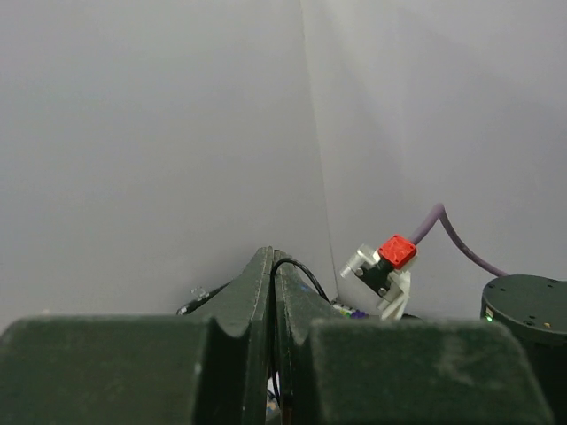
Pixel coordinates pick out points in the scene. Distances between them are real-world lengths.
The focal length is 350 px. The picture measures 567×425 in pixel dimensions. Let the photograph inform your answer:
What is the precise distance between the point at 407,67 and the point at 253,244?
494mm

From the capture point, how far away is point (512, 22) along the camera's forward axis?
522 mm

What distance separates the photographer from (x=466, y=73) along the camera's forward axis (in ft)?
1.94

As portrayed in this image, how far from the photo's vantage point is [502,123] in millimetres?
579

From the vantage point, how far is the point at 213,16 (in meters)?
0.68

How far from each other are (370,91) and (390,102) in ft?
0.17

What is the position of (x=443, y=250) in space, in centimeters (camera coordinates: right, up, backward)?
(36.1, -7.4, -74.8)

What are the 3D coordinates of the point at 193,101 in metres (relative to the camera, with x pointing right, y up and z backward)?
(-0.163, 0.224, -0.680)

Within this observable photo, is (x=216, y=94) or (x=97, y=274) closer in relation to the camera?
(x=97, y=274)

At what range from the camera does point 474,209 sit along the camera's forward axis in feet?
2.19

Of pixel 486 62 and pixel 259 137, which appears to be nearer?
pixel 486 62

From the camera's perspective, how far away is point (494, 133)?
0.59 metres

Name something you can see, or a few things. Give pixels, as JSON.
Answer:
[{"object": "thin black cable", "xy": [306, 269]}]

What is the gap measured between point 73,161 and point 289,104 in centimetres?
48.5

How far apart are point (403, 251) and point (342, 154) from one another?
667 millimetres

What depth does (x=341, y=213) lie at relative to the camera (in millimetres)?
932

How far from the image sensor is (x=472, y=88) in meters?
0.59

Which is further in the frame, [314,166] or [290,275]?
[314,166]
